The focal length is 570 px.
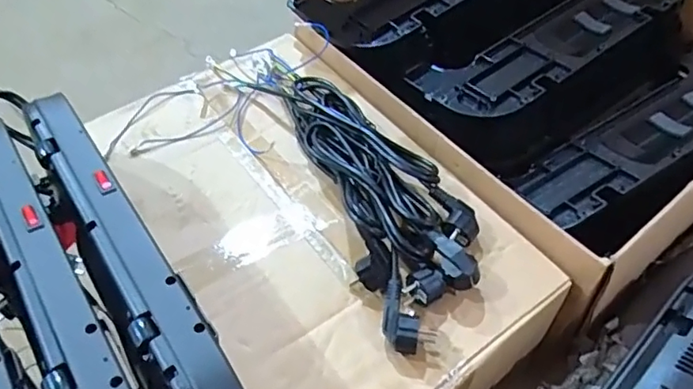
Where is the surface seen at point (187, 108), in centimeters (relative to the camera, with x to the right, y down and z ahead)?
(-21.2, -11.5, 75.5)

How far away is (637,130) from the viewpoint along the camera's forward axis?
0.771m

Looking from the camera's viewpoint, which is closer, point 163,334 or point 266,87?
point 163,334

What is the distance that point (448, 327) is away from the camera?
559 millimetres

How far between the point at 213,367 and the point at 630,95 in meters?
0.736

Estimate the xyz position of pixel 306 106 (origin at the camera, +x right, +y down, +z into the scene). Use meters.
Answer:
(-0.051, -0.113, 0.726)

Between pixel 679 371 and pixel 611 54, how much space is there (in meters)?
0.450

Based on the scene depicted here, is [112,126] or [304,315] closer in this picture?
[304,315]

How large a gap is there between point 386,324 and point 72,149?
341 mm

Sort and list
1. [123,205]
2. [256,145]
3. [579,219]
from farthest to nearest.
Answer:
[256,145], [579,219], [123,205]

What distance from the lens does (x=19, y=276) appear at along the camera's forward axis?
455 millimetres

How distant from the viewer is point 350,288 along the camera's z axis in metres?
0.589

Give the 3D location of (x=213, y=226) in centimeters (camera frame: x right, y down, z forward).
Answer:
(-15.2, 3.7, 64.8)

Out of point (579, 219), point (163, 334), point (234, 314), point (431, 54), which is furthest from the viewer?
point (431, 54)

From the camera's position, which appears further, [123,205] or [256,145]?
[256,145]

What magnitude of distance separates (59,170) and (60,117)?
73 mm

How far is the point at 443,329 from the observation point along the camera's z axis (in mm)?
558

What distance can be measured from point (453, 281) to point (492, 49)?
40.1 centimetres

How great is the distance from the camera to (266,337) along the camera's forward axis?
0.559m

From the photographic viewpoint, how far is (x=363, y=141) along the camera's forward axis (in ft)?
2.190

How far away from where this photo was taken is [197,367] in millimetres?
403

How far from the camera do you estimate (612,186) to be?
689 millimetres

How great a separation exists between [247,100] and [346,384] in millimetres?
414
